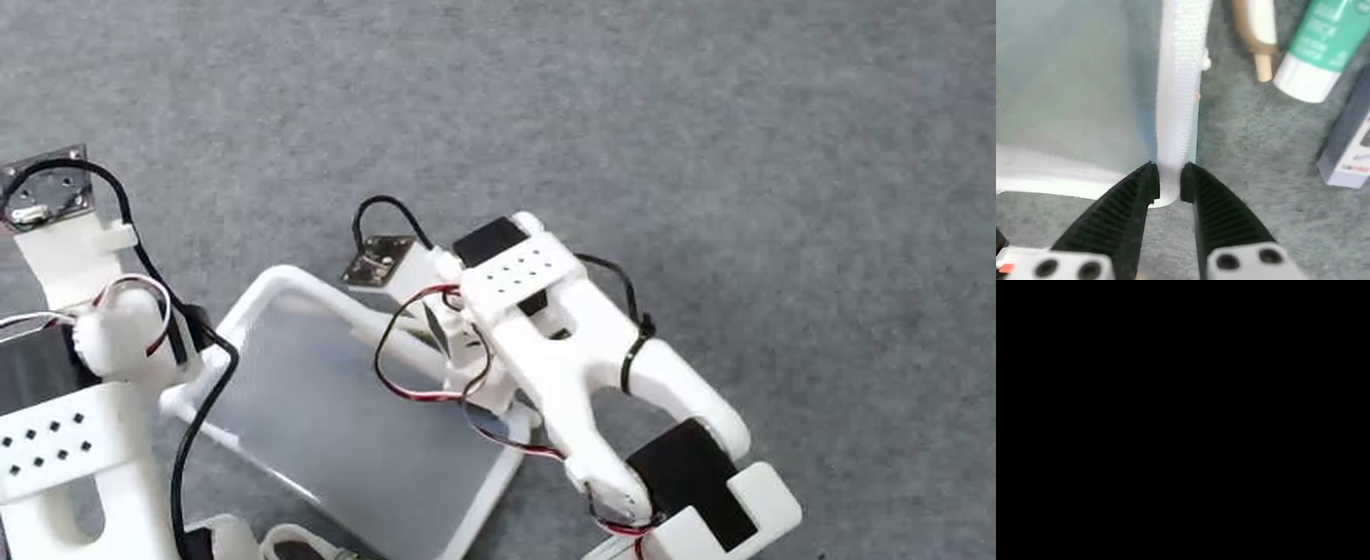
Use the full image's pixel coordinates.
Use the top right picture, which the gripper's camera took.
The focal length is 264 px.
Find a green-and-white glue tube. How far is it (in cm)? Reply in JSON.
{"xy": [1323, 41], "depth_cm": 9.0}
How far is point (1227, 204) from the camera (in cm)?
10.1
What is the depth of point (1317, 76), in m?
0.096
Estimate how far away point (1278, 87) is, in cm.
10.5
